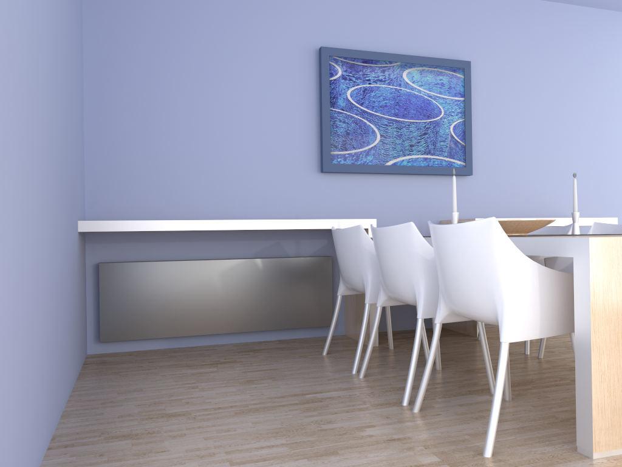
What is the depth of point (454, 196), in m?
2.691
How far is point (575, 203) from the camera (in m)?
2.925
